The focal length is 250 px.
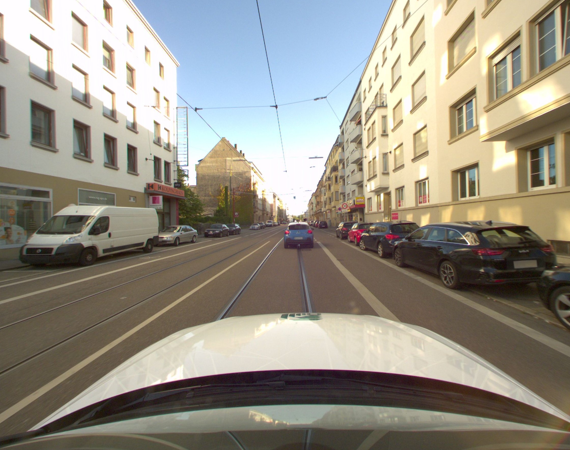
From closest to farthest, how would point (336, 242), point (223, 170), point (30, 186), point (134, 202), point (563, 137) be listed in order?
1. point (563, 137)
2. point (30, 186)
3. point (336, 242)
4. point (134, 202)
5. point (223, 170)

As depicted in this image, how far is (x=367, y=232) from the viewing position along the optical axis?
1198 centimetres

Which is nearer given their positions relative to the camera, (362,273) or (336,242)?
(362,273)

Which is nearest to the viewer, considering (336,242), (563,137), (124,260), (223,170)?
(563,137)

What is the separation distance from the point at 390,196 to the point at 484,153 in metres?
11.8

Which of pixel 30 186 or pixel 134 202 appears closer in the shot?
pixel 30 186

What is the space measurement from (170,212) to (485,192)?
25.0 m

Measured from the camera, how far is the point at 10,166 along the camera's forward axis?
37.0 ft

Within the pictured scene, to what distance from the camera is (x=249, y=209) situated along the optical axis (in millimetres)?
65212

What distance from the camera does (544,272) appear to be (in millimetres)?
3675

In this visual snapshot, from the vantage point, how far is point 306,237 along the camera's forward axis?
13346mm

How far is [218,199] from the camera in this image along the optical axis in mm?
65719

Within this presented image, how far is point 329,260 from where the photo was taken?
9.55 meters

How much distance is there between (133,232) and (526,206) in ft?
53.6

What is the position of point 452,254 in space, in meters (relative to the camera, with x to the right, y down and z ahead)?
(3.70, 0.65, 5.26)

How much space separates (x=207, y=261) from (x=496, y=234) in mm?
9141

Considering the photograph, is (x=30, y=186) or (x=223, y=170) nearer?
(x=30, y=186)

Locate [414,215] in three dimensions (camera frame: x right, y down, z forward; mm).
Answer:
(8574, -635, 15846)

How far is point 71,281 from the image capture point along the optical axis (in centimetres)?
715

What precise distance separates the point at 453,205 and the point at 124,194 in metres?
20.7

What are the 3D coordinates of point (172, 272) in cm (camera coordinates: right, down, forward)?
(-350, 147, 796)

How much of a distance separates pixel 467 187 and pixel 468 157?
144 cm

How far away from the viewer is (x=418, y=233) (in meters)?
6.98
